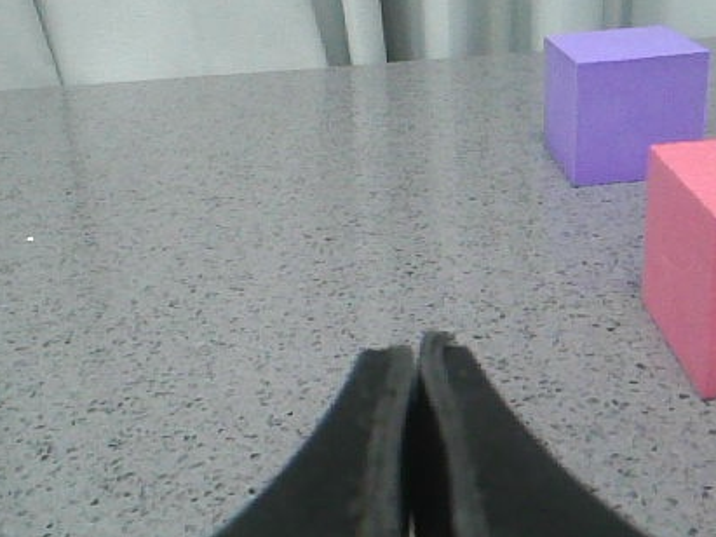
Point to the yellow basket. yellow basket not found
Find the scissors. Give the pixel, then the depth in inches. not found
Width of the purple cube please. Give it in inches. 3.1 inches
